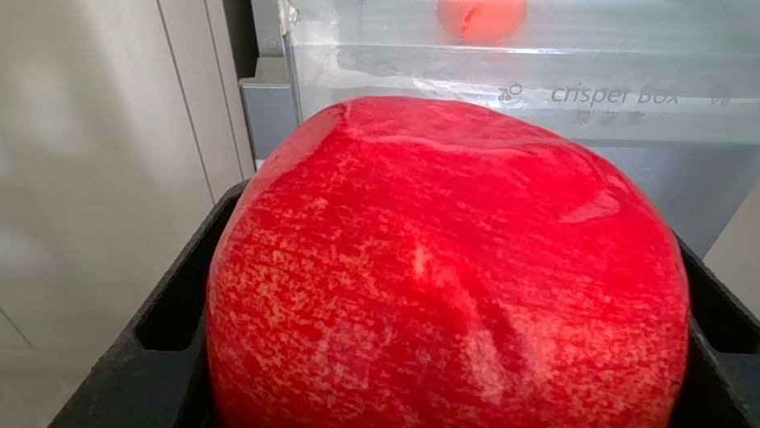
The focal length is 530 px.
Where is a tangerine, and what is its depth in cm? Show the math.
Pixel: (482, 11)
Opposite edges: (437, 14), (524, 18)
Apparent span = √((524 - 437)² + (18 - 14)²) = 87 px
Physical span ≈ 5.4 cm
Depth = focal length × physical span / apparent span = 530 × 5.4 / 87 = 32.9 cm
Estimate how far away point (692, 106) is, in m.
0.373
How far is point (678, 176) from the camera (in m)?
0.641
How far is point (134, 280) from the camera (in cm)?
91.7
